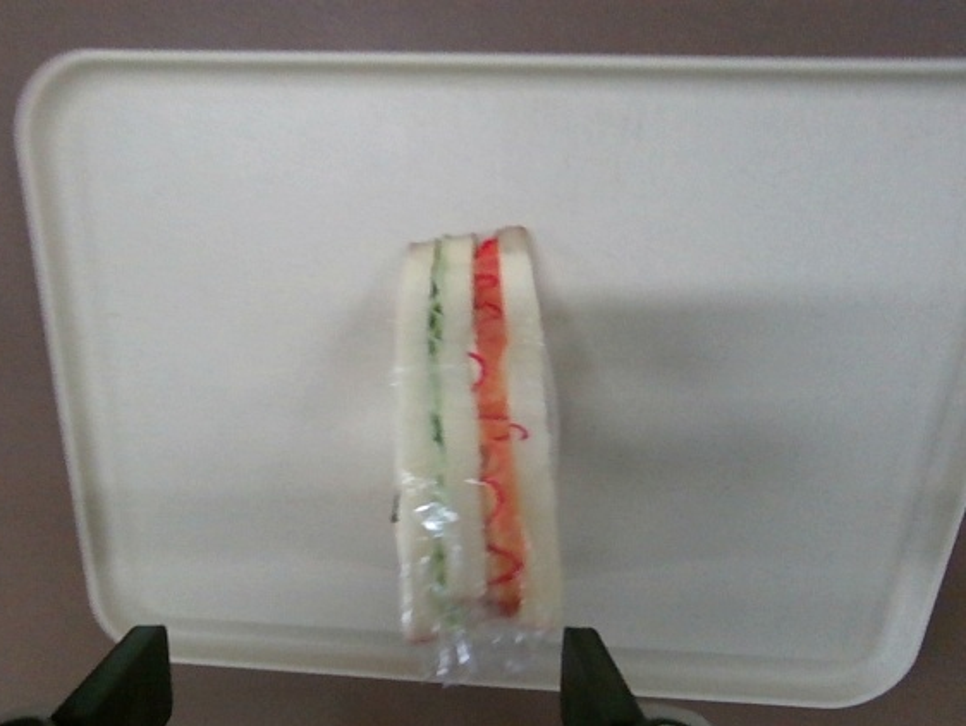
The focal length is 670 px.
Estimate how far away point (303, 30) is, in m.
0.241
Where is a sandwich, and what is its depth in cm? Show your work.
Position in the image: (476, 430)
Edge pixels: (394, 439), (553, 431)
Apparent size = √((553 - 394)² + (439 - 431)²) = 159 px
Real size ≈ 4.7 cm
Depth = focal length · real size / apparent size = 670 · 4.7 / 159 = 19.8 cm
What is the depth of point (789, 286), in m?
0.255
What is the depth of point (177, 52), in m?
0.242
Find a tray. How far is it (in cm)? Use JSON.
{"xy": [210, 346], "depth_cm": 28.2}
